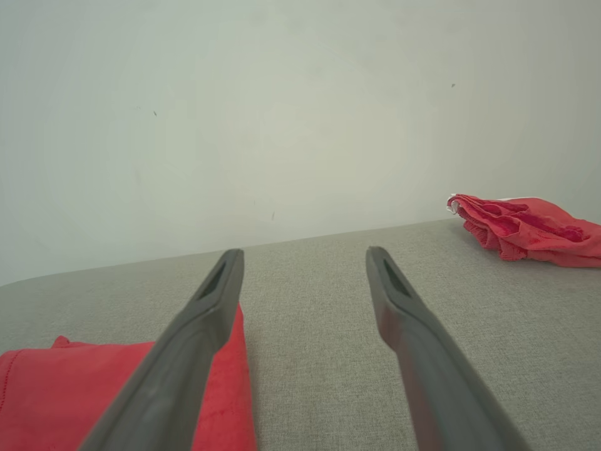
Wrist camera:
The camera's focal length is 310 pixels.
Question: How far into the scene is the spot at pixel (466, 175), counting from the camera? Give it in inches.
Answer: 24.5 in

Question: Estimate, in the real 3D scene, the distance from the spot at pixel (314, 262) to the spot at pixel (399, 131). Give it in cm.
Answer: 35.3 cm

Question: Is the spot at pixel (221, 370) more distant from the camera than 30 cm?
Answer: No

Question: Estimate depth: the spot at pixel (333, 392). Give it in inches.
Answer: 8.7 in

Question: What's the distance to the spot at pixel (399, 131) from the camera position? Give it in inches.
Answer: 24.0 in

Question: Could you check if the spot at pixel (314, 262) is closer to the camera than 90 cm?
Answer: Yes

